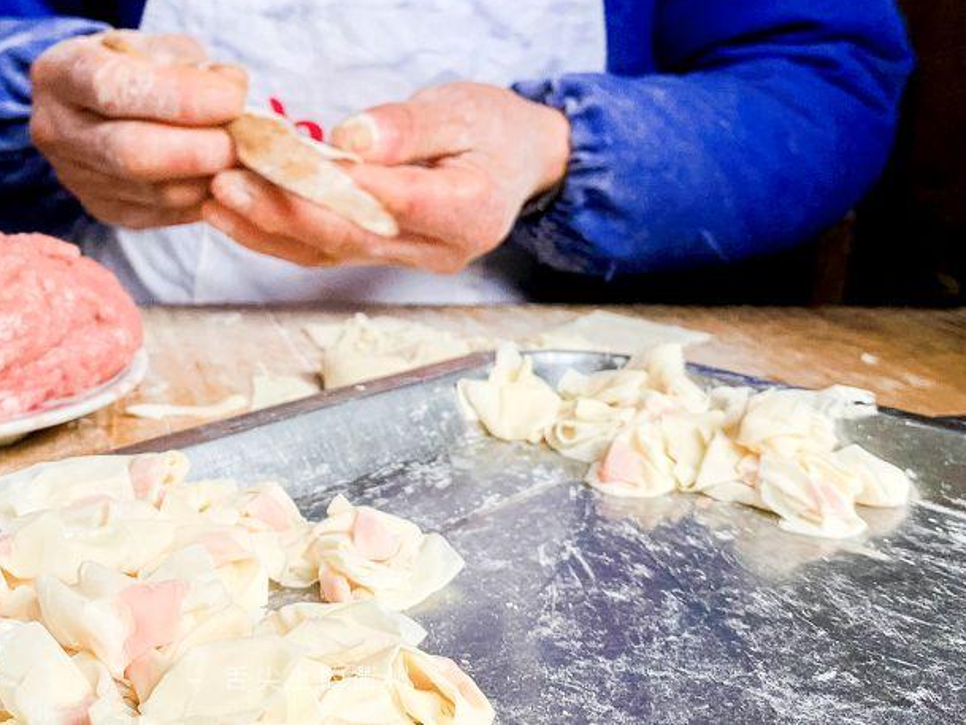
* **the wonton wrapper in hand located at (306, 170) estimated length:** 9.7 centimeters
